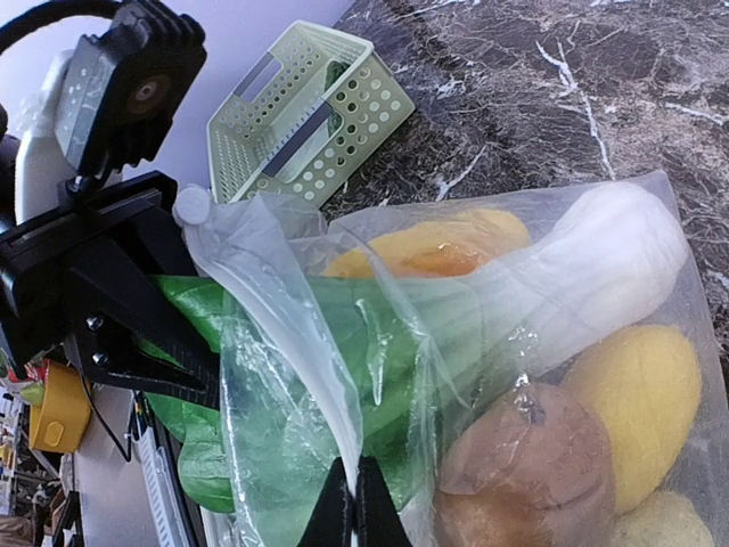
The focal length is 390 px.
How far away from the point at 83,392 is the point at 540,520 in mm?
892

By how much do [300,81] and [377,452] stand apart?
567mm

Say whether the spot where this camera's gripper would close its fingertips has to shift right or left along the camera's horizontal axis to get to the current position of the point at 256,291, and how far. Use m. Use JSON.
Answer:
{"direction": "left", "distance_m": 0.027}

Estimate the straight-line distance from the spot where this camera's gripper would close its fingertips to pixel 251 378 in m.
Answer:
0.038

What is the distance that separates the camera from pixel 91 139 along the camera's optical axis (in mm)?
90

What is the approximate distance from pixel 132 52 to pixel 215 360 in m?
0.094

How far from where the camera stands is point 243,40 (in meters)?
0.599

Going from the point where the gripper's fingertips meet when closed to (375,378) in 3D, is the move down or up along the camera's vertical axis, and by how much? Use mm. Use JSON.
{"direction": "up", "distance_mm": 25}

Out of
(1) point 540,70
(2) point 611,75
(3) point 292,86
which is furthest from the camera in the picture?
(3) point 292,86

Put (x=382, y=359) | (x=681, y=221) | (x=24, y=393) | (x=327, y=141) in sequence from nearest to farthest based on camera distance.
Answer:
(x=382, y=359), (x=681, y=221), (x=327, y=141), (x=24, y=393)

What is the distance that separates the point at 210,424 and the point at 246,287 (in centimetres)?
6.1

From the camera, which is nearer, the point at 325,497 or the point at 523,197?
the point at 325,497

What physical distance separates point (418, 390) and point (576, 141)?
0.216 metres

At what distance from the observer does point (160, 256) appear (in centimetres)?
13.3

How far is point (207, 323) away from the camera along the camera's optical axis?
4.53 inches

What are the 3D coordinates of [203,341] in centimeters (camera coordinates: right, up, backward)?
(-4.9, -2.2, -11.9)

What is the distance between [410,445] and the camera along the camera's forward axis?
9.6cm

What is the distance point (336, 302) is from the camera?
4.12 inches

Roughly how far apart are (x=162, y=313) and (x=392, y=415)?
78 mm

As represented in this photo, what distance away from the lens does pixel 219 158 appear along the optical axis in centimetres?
45.3

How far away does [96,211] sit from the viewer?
127mm

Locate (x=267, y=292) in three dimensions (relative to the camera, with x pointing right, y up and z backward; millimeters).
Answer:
(-24, -5, -105)

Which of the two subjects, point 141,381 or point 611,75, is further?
point 611,75

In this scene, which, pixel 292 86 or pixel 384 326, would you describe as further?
pixel 292 86

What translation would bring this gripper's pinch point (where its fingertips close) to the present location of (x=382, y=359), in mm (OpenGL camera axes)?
(7, 30, -5)

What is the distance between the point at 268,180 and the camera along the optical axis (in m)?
0.324

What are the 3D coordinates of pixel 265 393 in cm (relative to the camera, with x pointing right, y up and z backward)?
(-2.4, -3.3, -10.2)
